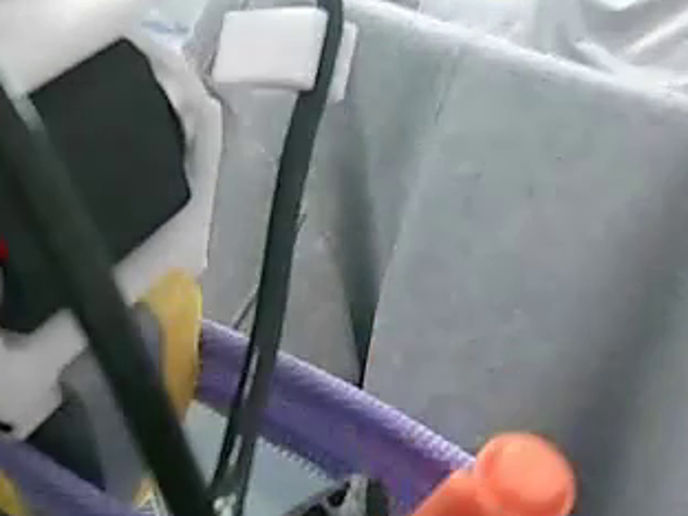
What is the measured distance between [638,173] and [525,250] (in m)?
0.08

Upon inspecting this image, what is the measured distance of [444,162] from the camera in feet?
1.97

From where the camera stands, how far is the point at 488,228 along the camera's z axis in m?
0.59

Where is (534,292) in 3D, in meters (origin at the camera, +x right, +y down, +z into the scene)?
(0.111, 0.020, 0.574)

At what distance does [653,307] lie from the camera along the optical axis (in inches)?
21.76

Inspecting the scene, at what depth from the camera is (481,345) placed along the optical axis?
1.936ft

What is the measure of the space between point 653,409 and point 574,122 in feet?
0.56

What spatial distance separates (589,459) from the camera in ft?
1.91

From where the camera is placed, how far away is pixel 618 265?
555mm

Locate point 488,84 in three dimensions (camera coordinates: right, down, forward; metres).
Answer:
(0.085, -0.102, 0.590)

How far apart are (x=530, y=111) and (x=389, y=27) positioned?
0.11 metres

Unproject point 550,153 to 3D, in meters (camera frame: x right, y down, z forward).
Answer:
(0.118, -0.061, 0.570)

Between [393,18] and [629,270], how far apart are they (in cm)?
21.9

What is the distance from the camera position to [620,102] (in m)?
0.55

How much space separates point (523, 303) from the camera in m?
0.58

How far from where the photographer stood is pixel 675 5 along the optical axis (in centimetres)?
70.6
